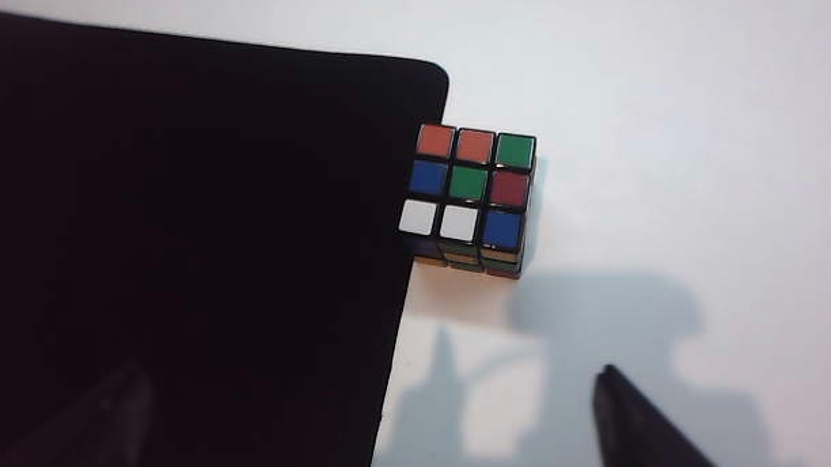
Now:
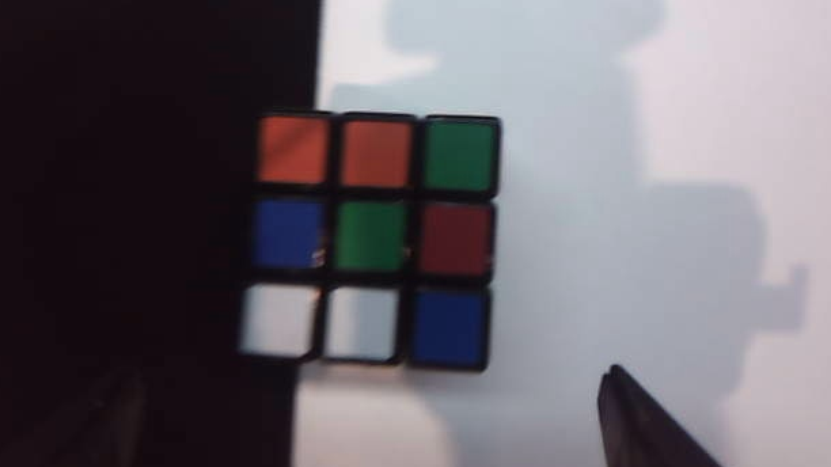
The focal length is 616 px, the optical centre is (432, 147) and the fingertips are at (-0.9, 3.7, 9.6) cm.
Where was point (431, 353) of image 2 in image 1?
[492, 242]
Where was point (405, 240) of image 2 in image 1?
[484, 186]
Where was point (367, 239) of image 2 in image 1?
[465, 183]
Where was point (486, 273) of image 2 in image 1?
[524, 205]
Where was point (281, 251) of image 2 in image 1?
[424, 185]
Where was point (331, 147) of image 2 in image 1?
[453, 141]
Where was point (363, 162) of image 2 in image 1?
[467, 149]
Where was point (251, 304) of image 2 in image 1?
[406, 208]
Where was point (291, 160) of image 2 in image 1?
[433, 145]
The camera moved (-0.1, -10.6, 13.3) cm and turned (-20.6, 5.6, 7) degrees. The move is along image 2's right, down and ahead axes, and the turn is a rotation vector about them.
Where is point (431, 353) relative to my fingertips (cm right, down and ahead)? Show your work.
In image 1: (492, 242)
Lens distortion: small
Corrected for the turn = (492, 242) rotated by (20.6, -5.6, -7) degrees = (429, 14)
Shift in y = 14 − 353 = -339 px
Pixels from centre = 14 − 147 = -133 px
Depth = (focal length × move down − pixels from centre × move ahead) / shift = (616 × (-10.6) − (-133) × 13.3) / (-339) = (-6529.6 − (-1768.9)) / (-339) = -4760.7 / (-339) = 14.0 cm
Right of the camera = (x − centre x) × depth / focal length = (431 − 432) × 14.0 / 616 = 0.0 cm
Down from the camera = (y − centre y) × depth / focal length = (353 − 147) × 14.0 / 616 = 4.7 cm
From the fingertips = (right, down, depth) − fingertips = (0.0, 4.7, 14.0) − (-0.9, 3.7, 9.6) = (0.9, 1.0, 4.4) cm
Would closing now pinch that exact spot? no
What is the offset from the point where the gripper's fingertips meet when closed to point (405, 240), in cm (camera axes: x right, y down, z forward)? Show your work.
In image 1: (484, 186)
Lens distortion: small
Corrected for the turn = (484, 186) rotated by (20.6, -5.6, -7) degrees = (415, -44)
Shift in y = -44 − 240 = -284 px
Pixels from centre = -44 − 147 = -191 px
Depth = (focal length × move down − pixels from centre × move ahead) / shift = (616 × (-10.6) − (-191) × 13.3) / (-284) = (-6529.6 − (-2540.3)) / (-284) = -3989.3 / (-284) = 14.0 cm
Right of the camera = (x − centre x) × depth / focal length = (405 − 432) × 14.0 / 616 = -0.6 cm
Down from the camera = (y − centre y) × depth / focal length = (240 − 147) × 14.0 / 616 = 2.1 cm
From the fingertips = (right, down, depth) − fingertips = (-0.6, 2.1, 14.0) − (-0.9, 3.7, 9.6) = (0.3, -1.6, 4.4) cm
Would closing now pinch that exact spot? no
